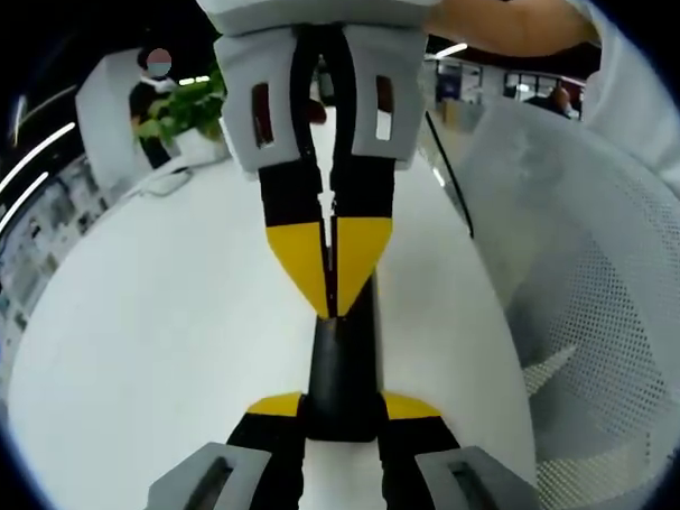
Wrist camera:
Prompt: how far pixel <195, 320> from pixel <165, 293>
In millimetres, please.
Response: 71 millimetres.

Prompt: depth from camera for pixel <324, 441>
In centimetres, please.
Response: 9.8 centimetres.

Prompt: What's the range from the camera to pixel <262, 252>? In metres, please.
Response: 0.230 metres.

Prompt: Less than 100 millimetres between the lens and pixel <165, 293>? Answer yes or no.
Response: No.

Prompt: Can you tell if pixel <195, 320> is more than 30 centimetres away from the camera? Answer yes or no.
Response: No.

